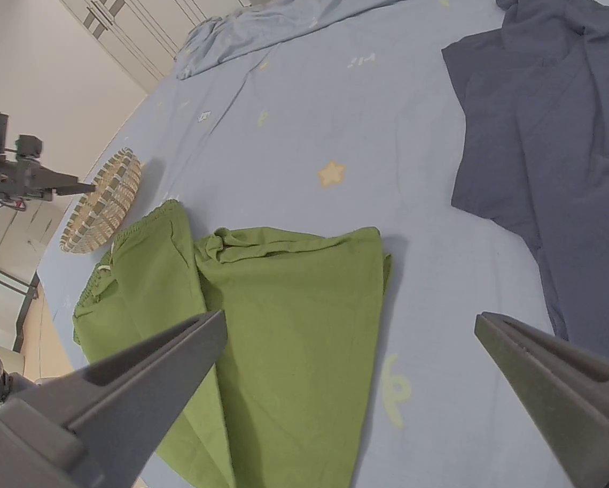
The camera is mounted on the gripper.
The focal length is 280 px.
> What is the depth value of the spot at <433, 71> in metres? Digits only.
0.30
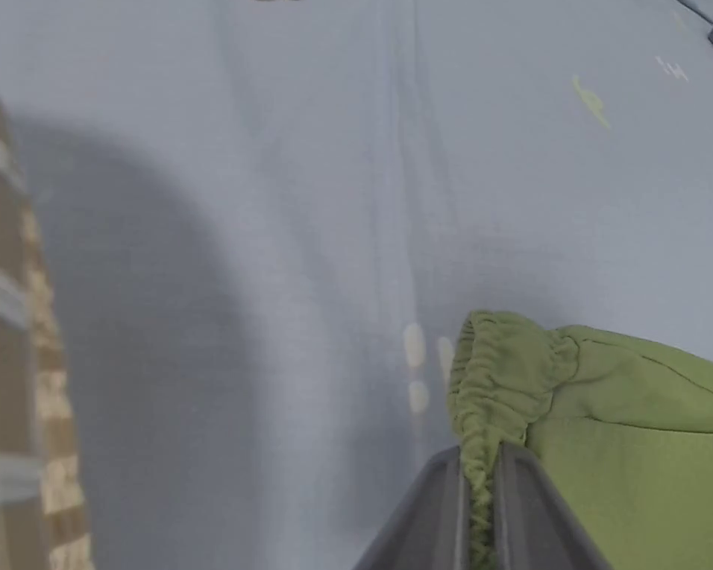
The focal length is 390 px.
> What is the depth value of the spot at <641, 320> in metres? Digits only.
0.17
